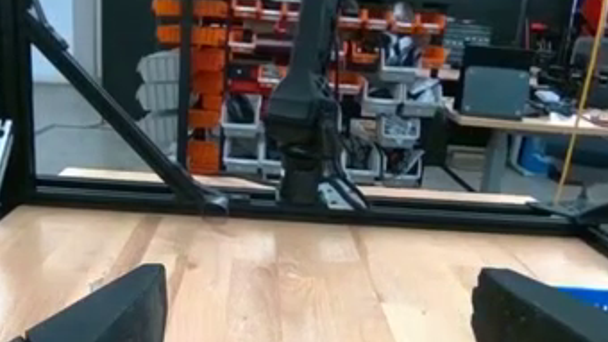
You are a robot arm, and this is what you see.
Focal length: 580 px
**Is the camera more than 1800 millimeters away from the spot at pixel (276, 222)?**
No

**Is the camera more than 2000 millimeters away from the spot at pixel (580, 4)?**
Yes

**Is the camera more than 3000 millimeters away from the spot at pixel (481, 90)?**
No

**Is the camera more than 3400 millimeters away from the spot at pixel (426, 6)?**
No

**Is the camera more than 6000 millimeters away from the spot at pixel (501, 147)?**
No

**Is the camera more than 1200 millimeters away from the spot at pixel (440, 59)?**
Yes

